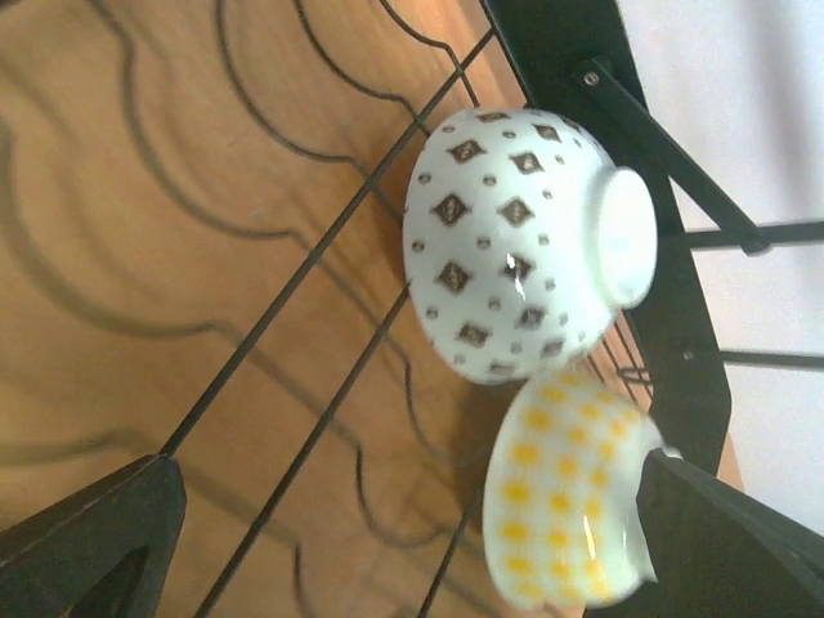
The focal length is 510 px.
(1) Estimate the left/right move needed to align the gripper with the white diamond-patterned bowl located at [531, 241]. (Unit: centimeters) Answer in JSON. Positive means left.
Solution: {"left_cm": -3.9}
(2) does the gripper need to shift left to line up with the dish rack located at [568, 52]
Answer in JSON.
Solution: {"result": false}
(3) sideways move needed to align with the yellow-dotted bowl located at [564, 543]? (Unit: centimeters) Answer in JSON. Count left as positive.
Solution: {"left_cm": -6.2}
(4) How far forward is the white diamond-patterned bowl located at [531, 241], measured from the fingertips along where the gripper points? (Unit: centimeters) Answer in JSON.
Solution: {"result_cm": 8.7}
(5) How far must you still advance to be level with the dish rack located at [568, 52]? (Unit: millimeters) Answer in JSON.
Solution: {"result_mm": 163}
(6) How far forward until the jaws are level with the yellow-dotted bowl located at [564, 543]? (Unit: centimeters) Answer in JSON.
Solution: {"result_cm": 7.1}
